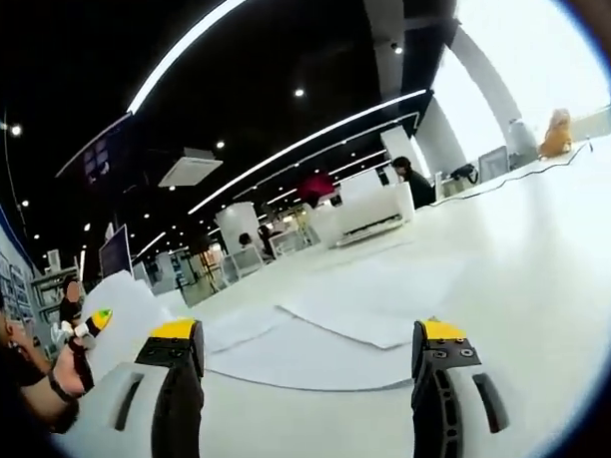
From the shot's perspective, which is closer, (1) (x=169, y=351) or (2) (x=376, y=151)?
(1) (x=169, y=351)

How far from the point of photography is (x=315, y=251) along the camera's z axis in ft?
3.147

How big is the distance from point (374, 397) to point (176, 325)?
13.0cm

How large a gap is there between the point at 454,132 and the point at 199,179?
509.5cm

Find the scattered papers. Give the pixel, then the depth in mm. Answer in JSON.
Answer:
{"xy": [356, 305], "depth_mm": 259}

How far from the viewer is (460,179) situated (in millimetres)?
2394

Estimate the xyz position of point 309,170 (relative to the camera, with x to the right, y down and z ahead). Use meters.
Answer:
(0.120, -1.593, 5.538)

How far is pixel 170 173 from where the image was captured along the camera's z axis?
2767mm

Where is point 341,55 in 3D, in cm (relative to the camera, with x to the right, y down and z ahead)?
(48.7, -235.2, 209.4)

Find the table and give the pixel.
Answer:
[546,285]

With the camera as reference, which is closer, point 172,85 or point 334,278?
point 334,278

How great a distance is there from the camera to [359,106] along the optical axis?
3.562m

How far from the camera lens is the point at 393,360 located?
12.9 centimetres

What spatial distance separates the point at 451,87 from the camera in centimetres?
235.2

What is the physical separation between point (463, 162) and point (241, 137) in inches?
173.30

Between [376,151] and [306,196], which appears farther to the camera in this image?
[376,151]

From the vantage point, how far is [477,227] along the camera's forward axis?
12.37 inches

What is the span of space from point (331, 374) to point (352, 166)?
5.787m

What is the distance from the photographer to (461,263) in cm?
22.3
